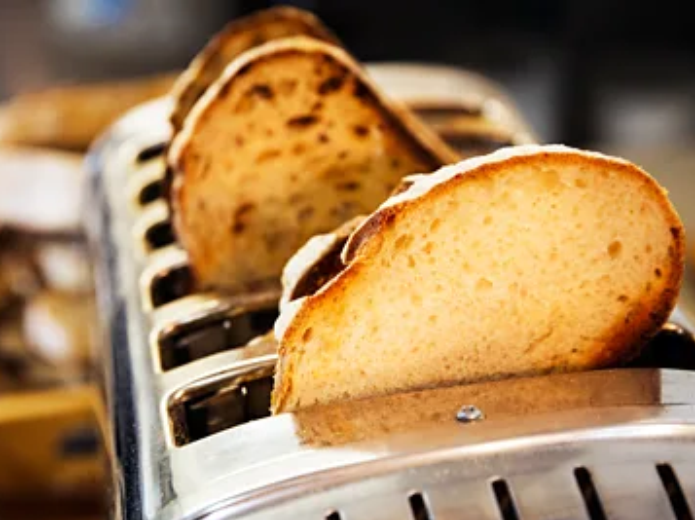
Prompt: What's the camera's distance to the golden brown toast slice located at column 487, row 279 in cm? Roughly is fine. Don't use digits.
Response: fifty centimetres

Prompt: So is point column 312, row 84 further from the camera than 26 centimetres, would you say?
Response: yes

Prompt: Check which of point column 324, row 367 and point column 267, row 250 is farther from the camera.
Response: point column 267, row 250

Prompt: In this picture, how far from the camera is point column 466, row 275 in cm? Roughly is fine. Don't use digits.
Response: fifty centimetres

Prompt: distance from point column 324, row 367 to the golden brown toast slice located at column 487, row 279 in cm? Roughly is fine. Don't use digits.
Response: five centimetres

